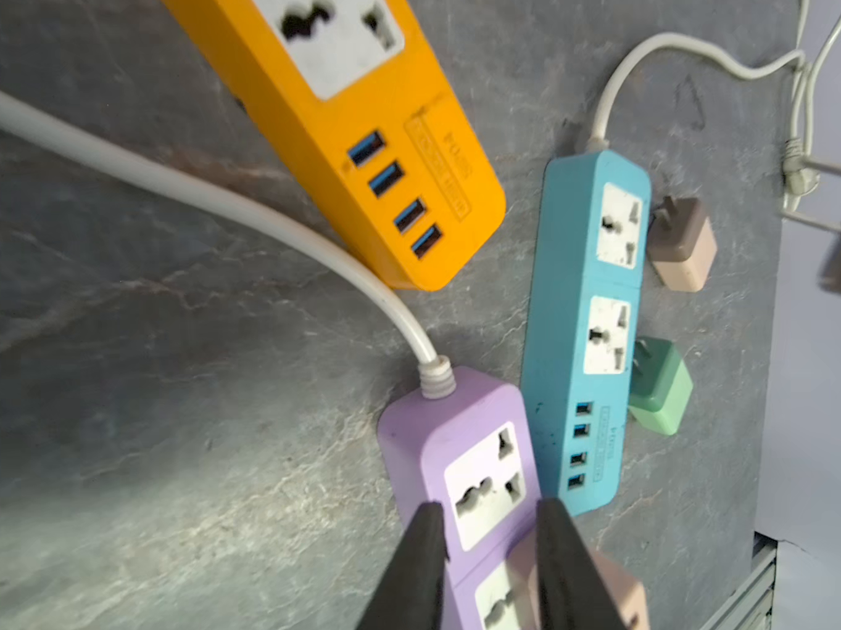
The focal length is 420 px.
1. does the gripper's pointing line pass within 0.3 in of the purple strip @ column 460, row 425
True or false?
False
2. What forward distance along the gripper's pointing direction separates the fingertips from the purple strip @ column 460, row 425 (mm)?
49 mm
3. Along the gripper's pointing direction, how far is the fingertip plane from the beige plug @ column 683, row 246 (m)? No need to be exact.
0.17 m
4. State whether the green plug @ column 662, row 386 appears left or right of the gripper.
Right
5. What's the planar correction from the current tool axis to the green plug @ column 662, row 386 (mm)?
108 mm to the right, 70 mm down
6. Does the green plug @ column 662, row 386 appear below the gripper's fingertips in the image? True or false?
False
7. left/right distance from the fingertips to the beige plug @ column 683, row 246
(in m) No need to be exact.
0.13 m to the right
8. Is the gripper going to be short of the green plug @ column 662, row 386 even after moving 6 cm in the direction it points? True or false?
True
